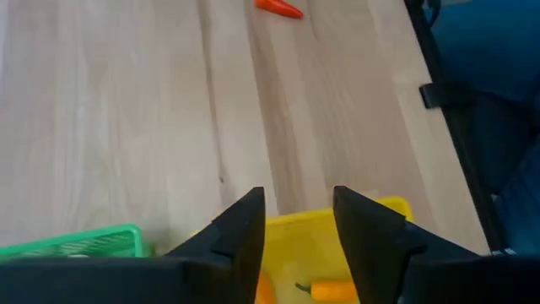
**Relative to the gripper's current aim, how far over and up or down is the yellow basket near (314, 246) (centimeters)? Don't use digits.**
right two centimetres / down ten centimetres

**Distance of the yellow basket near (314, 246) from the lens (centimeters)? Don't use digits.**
twenty-three centimetres

